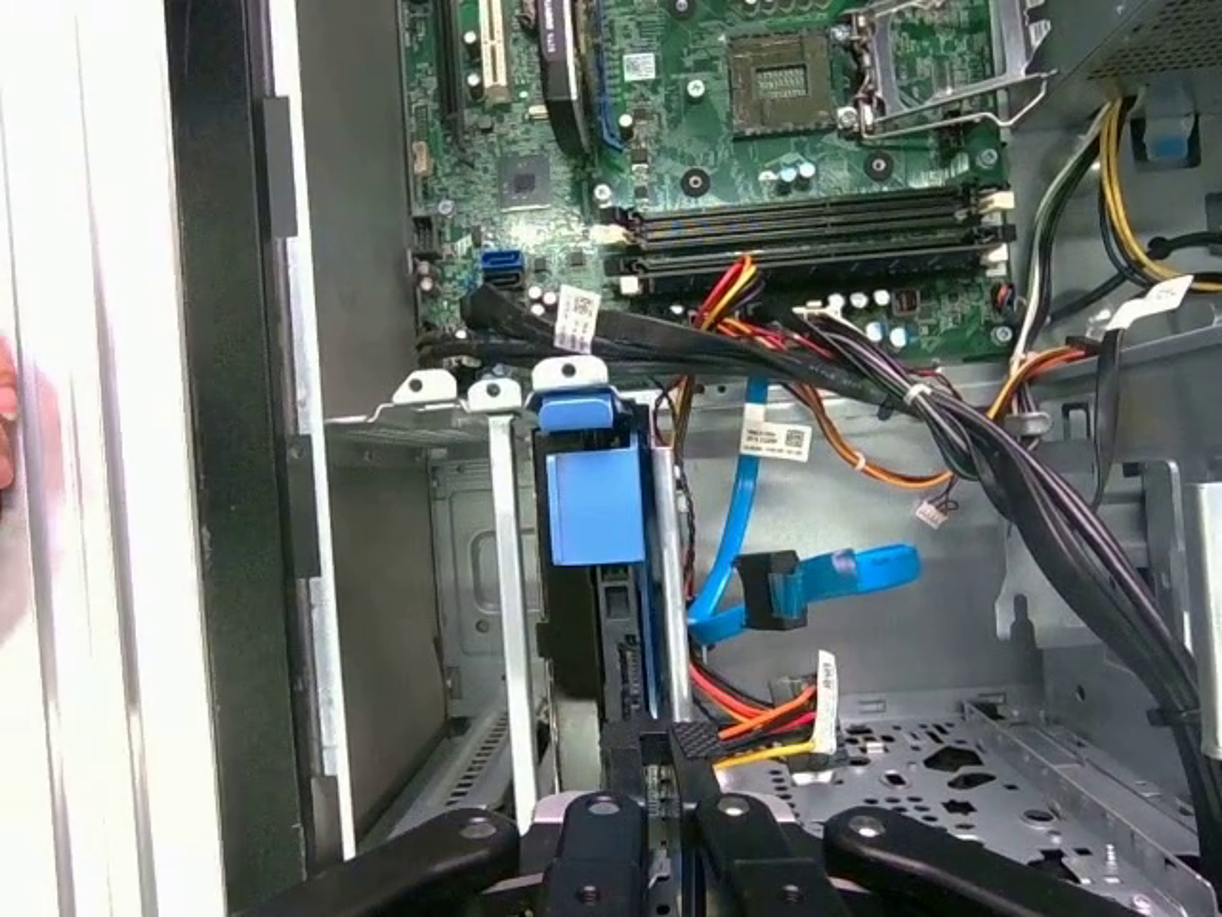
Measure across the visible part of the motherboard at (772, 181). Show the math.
Physical size: about 24.3 cm
Opposite edges: (411, 181), (1005, 181)
Size in pixels = 1005 - 411 = 594 px
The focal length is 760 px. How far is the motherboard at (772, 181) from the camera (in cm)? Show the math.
Distance from the camera = focal length * physical size / size in pixels = 760 * 24.3 / 594 = 31.1 cm
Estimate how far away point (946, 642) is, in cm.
32.2
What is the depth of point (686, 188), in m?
0.313
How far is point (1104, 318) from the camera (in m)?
0.309
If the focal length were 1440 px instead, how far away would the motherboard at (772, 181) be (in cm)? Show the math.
Distance from the camera = focal length * physical size / size in pixels = 1440 * 24.3 / 594 = 58.9 cm
